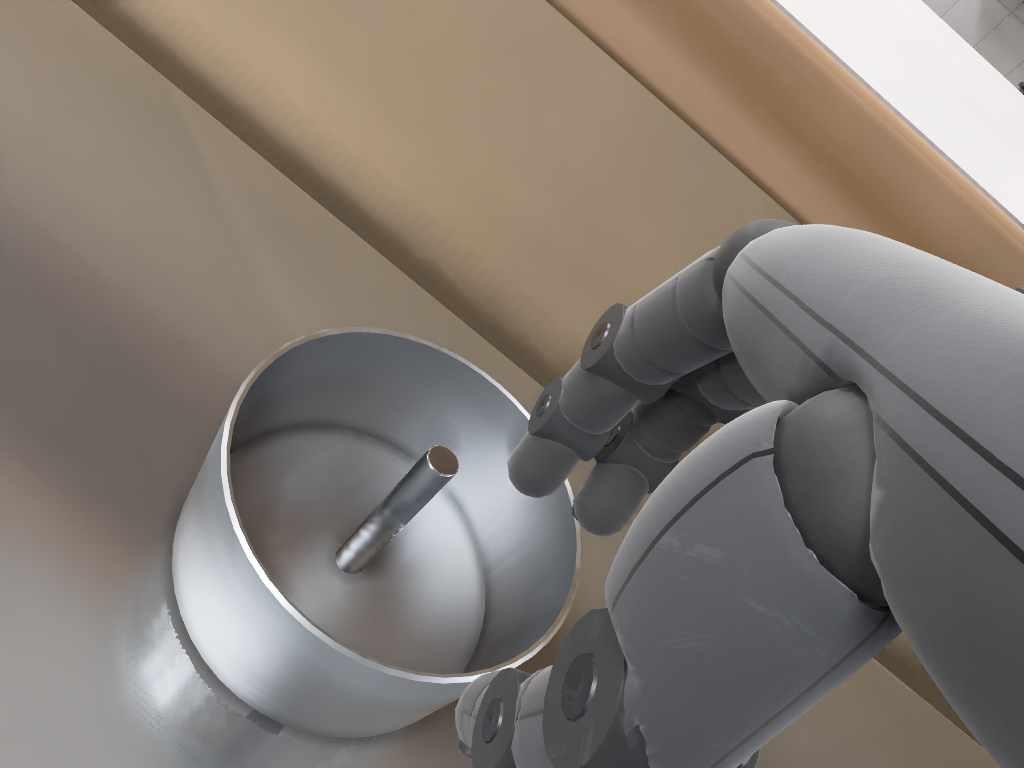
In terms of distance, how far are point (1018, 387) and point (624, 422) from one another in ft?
0.436

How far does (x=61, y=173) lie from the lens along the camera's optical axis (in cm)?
38.9

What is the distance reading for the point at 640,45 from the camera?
22.6 centimetres

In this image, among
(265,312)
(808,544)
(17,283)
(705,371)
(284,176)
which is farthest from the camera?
(284,176)

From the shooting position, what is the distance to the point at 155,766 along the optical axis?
0.264m

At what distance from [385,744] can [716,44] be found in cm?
28.0

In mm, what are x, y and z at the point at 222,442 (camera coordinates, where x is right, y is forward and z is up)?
(-99, 264, -20)

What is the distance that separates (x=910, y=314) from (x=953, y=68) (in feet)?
1.282

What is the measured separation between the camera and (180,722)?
0.904 ft

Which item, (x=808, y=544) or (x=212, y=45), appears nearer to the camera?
(x=808, y=544)

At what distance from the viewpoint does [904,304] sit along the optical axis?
0.086 meters

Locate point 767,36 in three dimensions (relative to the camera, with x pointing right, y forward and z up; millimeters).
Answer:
(71, 214, 96)

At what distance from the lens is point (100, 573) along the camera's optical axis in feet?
0.951

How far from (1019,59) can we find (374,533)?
309.2 centimetres

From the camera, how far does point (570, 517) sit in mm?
339

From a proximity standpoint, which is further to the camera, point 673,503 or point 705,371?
point 705,371

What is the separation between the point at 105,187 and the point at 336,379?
0.170 metres

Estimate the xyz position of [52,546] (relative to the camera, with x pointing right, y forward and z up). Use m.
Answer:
(-0.170, 0.286, -0.060)

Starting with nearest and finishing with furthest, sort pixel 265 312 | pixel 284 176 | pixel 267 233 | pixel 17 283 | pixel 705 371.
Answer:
pixel 705 371 < pixel 17 283 < pixel 265 312 < pixel 267 233 < pixel 284 176

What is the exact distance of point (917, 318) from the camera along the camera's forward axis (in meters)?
0.083

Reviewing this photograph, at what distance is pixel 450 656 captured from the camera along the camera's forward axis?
1.134ft

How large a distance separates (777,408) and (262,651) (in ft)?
0.742

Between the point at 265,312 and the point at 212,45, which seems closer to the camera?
the point at 265,312
